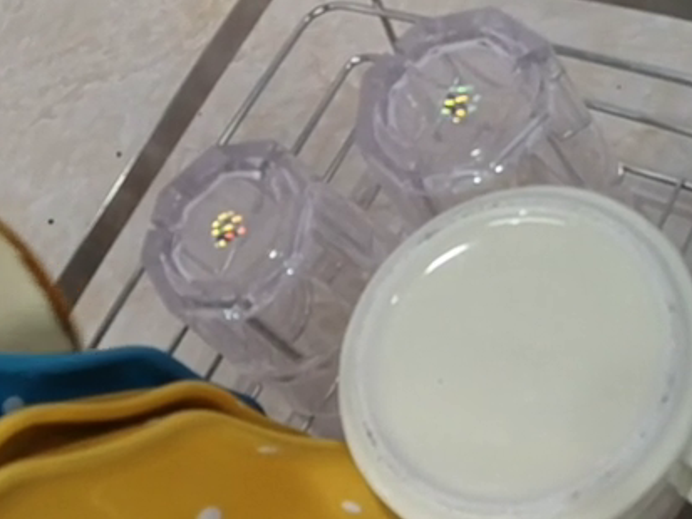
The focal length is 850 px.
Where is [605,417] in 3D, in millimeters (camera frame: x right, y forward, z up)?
(63, 199, -38)

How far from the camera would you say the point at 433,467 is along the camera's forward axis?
8.44 inches

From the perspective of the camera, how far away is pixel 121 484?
0.667 feet

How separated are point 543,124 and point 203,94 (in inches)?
5.62

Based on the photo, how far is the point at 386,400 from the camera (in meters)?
0.229

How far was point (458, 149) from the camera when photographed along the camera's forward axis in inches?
10.00

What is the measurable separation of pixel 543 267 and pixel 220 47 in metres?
0.170

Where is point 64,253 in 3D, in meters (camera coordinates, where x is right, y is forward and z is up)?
(-0.167, 0.491, 0.004)

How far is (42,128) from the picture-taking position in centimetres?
56.0

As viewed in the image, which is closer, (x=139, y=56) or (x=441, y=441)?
(x=441, y=441)

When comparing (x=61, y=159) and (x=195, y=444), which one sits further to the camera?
(x=61, y=159)

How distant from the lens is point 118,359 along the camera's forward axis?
0.824ft

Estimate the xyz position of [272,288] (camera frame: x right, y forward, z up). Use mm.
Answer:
(-23, 268, -9)

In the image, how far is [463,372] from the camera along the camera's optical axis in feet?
0.730

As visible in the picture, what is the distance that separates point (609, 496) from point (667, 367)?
1.33 inches

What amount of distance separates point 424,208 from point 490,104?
0.037 meters

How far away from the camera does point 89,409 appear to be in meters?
0.208

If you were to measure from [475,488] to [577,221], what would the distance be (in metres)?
0.076

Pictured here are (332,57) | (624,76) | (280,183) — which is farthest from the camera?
(332,57)

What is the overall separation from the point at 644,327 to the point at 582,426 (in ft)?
0.095

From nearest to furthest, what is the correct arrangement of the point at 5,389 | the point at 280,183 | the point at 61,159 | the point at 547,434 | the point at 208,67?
1. the point at 547,434
2. the point at 5,389
3. the point at 280,183
4. the point at 208,67
5. the point at 61,159

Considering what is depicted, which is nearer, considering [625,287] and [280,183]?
[625,287]

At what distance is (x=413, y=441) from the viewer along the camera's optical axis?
220mm
